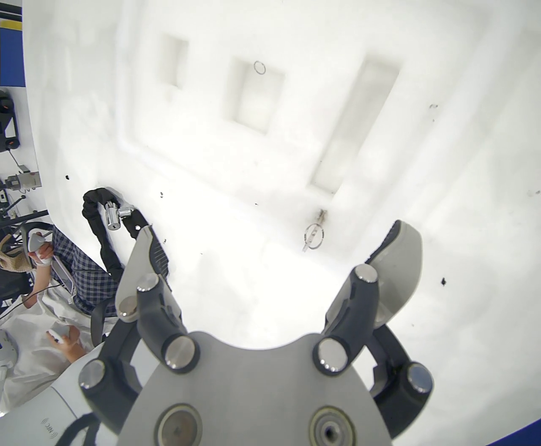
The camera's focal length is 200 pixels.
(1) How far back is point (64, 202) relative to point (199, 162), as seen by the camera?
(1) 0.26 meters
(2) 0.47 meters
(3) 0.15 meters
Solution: (1)
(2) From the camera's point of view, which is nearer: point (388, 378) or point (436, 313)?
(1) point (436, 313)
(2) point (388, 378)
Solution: (2)
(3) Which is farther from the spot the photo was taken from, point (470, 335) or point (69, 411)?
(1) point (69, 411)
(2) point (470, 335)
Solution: (1)
